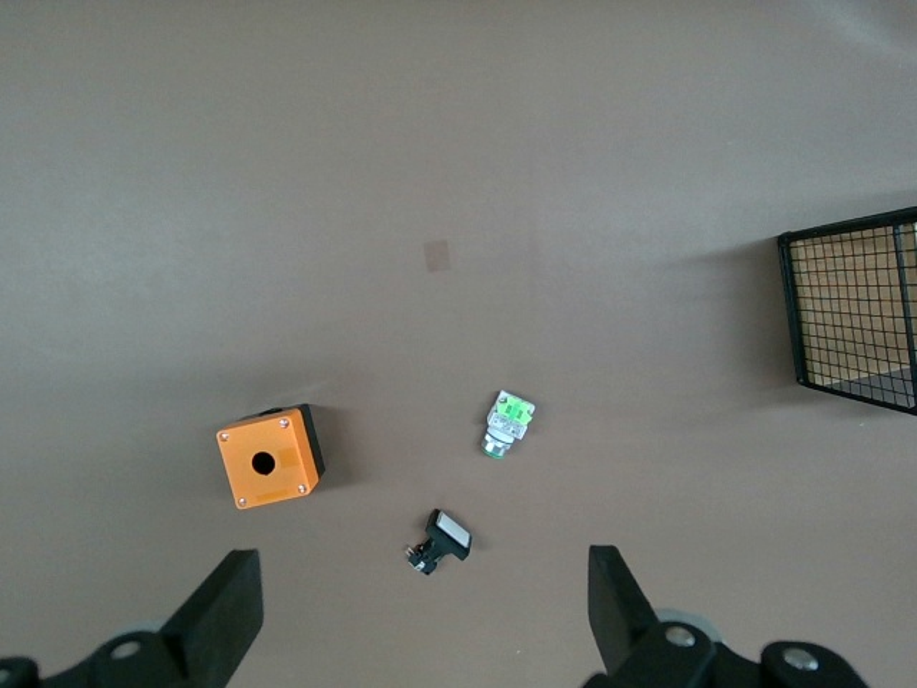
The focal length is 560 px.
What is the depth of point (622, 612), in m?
0.117
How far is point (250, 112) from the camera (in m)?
0.537
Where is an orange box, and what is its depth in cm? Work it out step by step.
Pixel: (272, 455)
Endpoints: (226, 468), (317, 444)
Size in pixels = sqrt((317 - 226)**2 + (468 - 444)**2) = 94 px
Physical size ~ 8.5 cm
Depth = focal length * physical size / size in pixels = 560 * 8.5 / 94 = 50.6 cm
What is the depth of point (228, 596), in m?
0.130
